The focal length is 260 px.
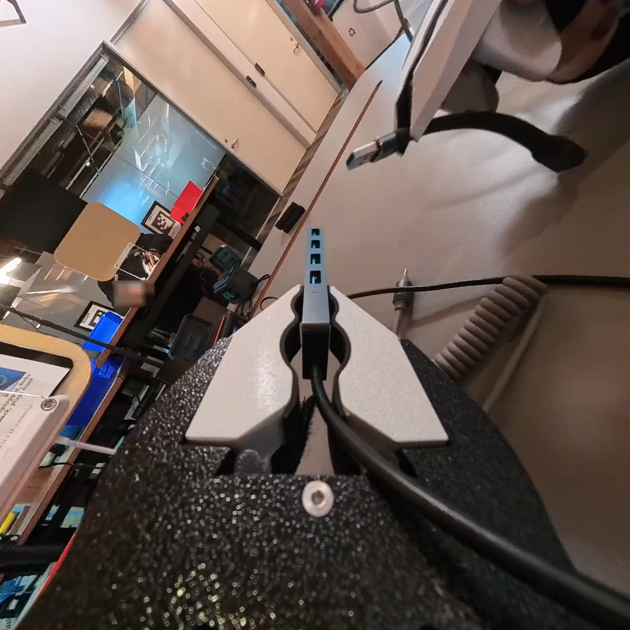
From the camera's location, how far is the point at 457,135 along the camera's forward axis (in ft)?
0.830

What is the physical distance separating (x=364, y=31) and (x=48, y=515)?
5.505 m

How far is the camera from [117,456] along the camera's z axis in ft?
0.196

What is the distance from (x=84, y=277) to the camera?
10.040 ft

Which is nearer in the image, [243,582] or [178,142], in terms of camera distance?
[243,582]

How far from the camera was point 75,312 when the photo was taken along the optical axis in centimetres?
303.0

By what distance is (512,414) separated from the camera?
121 millimetres

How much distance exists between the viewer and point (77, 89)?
9.283ft

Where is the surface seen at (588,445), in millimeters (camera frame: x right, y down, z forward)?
(103, 49, 100)

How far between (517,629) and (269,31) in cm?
557.3

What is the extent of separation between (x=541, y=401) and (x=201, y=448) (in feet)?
0.450

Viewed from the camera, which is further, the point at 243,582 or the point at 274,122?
the point at 274,122

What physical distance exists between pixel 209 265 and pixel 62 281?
255.3 centimetres

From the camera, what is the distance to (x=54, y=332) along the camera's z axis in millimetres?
2974

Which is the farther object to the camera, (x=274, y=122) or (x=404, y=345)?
(x=274, y=122)

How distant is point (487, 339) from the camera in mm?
133

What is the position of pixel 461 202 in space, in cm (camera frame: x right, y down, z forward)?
(11.5, -8.8, 20.9)

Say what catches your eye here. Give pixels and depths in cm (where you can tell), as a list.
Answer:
- black USB hub (315, 259): 14.5 cm
- grey coiled cable (491, 327)
